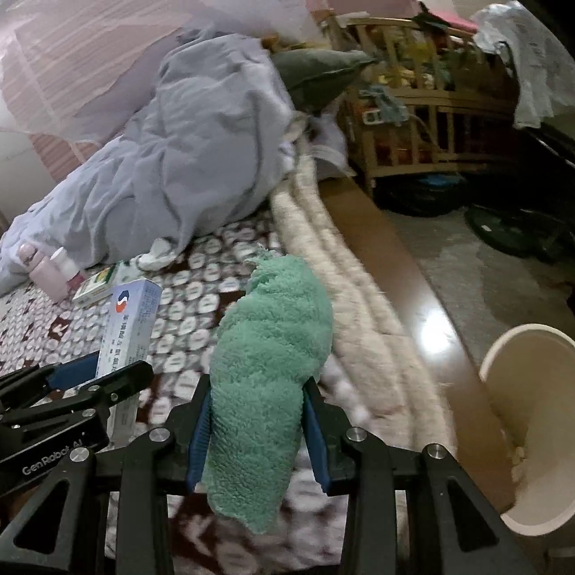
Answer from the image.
Would you mind estimating how wide the green cloth near (275,338) is (inches)? Answer in a sentence.
For the green cloth near (275,338), the width is 1.5 in.
